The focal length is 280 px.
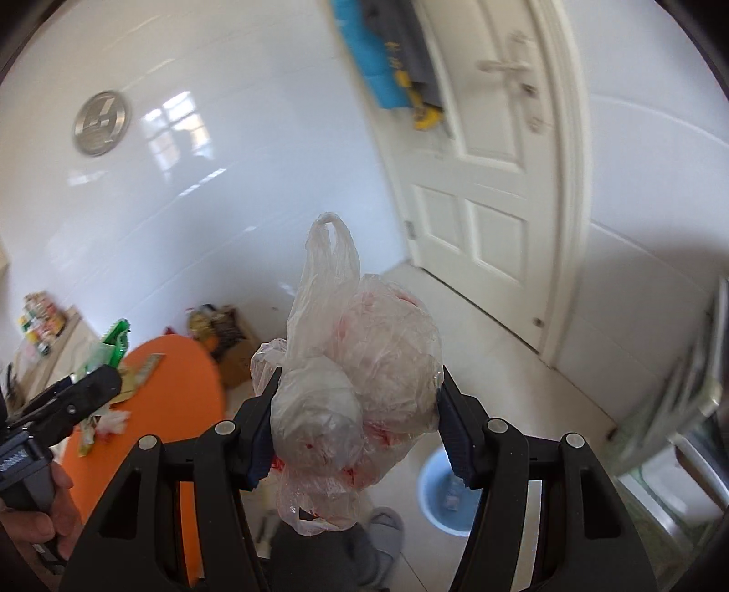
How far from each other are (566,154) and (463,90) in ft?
1.136

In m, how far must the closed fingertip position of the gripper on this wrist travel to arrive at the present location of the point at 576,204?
0.695

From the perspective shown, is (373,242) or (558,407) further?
(373,242)

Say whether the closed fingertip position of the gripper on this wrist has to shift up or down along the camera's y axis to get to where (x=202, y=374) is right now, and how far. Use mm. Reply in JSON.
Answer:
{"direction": "down", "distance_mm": 73}

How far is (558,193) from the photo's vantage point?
0.531 metres

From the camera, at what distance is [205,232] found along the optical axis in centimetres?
109.8

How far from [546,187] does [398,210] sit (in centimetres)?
91.2

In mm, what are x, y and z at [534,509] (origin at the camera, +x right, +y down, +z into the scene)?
(525, 617, 525)

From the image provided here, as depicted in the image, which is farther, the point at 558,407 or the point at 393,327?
the point at 558,407

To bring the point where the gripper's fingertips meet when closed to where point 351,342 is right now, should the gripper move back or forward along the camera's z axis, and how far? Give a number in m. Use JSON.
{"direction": "back", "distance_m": 0.036}

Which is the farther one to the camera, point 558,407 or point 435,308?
point 435,308

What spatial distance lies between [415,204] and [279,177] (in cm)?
63.0

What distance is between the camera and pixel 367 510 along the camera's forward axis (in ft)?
2.332

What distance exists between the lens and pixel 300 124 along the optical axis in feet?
3.453

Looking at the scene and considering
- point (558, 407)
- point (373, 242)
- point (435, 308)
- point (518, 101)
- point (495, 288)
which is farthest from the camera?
point (373, 242)

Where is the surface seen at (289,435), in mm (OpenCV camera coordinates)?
(-21, 42, 79)

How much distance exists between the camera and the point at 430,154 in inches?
36.20

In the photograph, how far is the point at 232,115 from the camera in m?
0.907

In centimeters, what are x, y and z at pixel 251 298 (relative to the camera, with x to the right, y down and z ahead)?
(-52.8, -1.0, 135.1)

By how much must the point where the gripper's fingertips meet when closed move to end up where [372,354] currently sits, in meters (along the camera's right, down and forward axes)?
(0.004, -0.018, -0.037)

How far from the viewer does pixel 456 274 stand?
4.084ft

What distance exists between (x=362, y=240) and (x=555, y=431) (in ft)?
4.129

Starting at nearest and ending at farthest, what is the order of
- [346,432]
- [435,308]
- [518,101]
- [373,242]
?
1. [346,432]
2. [518,101]
3. [435,308]
4. [373,242]

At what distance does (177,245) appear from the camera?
1.062m

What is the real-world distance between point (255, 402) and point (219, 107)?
126.3 cm

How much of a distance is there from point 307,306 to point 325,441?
1.82 inches

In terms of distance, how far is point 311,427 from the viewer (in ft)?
0.254
